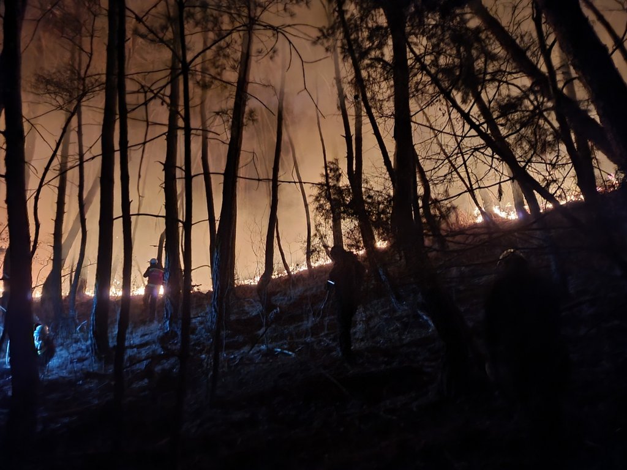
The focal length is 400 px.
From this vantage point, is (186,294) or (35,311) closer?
(186,294)

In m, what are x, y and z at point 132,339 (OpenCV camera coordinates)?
(-5.71, 3.31, 12.48)

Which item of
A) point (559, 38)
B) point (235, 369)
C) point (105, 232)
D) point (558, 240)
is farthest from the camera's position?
point (105, 232)

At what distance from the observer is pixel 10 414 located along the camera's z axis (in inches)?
212

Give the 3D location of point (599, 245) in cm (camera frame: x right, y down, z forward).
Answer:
(318, 12, 441)

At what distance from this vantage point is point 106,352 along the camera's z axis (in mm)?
10430

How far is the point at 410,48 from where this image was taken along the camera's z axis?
6.00 meters

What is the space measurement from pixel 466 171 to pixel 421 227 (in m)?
1.04

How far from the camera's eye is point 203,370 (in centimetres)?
884

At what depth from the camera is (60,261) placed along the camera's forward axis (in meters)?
15.3

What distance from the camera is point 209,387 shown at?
718cm

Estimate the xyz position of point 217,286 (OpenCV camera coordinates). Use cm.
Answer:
(-217, 117, 895)

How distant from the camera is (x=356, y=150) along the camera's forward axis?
1401 cm

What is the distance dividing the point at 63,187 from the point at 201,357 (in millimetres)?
10238

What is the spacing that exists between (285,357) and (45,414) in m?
4.70

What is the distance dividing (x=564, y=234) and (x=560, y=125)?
70.5 inches

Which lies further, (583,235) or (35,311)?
(35,311)

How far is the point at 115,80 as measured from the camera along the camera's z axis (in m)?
10.2

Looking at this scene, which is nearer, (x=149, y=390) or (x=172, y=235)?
(x=149, y=390)

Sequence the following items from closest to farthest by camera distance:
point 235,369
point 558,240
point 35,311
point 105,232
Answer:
point 558,240, point 235,369, point 105,232, point 35,311

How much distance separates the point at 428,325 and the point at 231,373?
4356 mm

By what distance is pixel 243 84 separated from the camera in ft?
33.6

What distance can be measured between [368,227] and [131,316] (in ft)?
42.9
